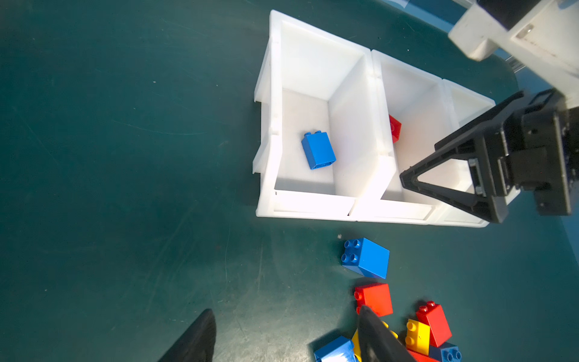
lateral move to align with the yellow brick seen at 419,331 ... Right by 16.4 centimetres.
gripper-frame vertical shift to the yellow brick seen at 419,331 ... Down by 16.6 centimetres.
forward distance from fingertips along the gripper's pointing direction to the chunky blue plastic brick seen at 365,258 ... 10.7 centimetres.
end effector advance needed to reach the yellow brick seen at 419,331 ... 8.6 centimetres.
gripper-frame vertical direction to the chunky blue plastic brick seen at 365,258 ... Down.
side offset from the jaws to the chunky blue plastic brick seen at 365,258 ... Right by 8.9 centimetres.
